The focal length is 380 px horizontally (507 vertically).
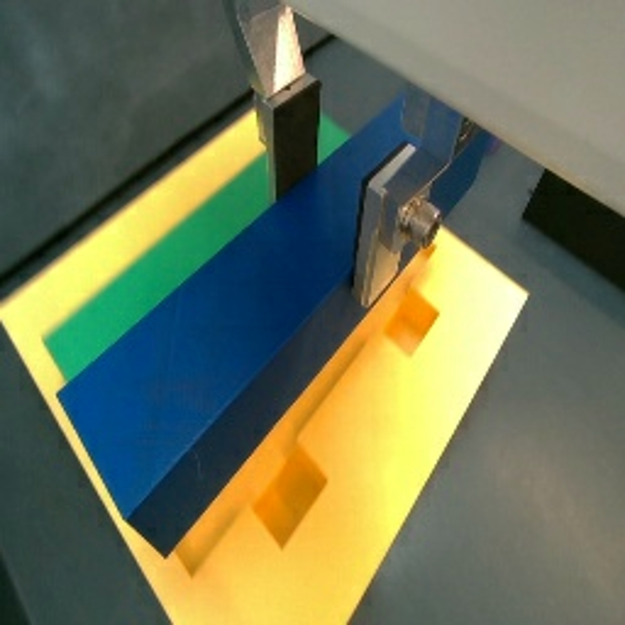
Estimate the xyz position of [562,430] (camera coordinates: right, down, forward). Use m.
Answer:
(0.174, 0.059, 0.256)

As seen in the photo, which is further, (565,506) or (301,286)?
(565,506)

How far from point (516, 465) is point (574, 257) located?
0.537 feet

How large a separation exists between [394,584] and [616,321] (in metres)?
0.236

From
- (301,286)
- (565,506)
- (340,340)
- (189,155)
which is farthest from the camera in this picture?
(189,155)

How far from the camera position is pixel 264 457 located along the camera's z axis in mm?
200

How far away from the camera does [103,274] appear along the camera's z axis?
0.237 metres

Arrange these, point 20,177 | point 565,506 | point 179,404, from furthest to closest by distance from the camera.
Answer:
point 20,177, point 565,506, point 179,404

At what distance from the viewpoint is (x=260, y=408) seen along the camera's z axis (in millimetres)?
122

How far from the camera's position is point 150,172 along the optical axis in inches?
14.02

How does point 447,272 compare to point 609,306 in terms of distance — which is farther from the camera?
point 609,306

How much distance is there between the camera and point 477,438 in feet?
0.829

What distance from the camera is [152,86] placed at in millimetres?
350

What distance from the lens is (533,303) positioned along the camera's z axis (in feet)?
0.987

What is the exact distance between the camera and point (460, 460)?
246 millimetres

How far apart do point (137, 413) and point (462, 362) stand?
17.4cm

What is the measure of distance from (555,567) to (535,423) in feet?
0.221

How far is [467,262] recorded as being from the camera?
247 mm

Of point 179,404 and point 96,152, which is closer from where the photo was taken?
point 179,404

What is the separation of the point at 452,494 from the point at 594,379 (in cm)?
13.1

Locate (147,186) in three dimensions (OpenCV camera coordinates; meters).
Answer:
(-0.145, -0.089, 0.350)

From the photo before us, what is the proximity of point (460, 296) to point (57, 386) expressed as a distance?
0.770ft

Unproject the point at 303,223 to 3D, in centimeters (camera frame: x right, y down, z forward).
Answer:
(0.0, -2.5, 14.1)
